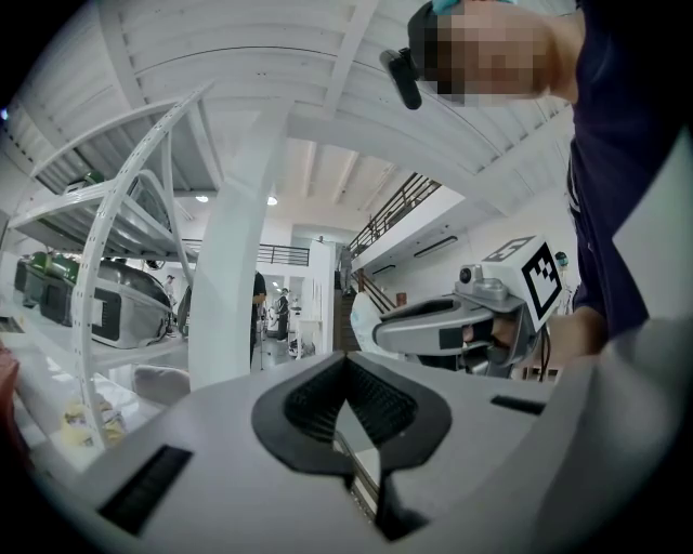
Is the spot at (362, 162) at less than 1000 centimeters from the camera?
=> Yes.
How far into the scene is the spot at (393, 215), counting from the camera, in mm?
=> 4170 millimeters.
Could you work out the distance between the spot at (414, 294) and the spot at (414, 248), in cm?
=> 134.7 centimeters.
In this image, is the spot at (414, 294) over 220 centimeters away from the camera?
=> Yes.
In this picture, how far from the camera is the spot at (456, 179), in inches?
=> 64.8 inches.
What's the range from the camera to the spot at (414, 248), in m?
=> 4.208 meters.
